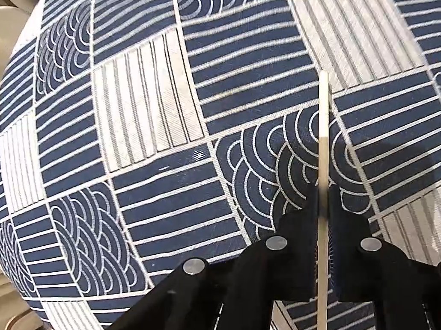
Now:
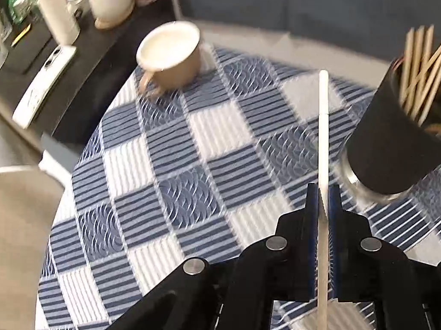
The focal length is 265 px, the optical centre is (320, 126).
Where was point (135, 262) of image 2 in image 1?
[101, 85]
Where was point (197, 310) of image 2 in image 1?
on the gripper
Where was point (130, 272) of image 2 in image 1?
[88, 106]
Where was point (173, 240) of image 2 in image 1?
[176, 38]
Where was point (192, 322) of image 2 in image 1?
on the gripper
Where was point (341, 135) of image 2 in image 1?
out of view
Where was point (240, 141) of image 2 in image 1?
out of view
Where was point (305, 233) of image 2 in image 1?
on the gripper
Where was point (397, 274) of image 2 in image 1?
on the gripper
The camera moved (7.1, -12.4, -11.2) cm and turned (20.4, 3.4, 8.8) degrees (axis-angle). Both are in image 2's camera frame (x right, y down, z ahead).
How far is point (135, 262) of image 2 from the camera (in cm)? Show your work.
In image 1: (101, 85)
Lens distortion: too large to triangulate
Depth by eye ≈ 22.9 cm
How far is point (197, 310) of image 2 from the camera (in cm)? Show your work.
In image 1: it moves with the camera, so can't triangulate
Depth by eye ≈ 4.8 cm
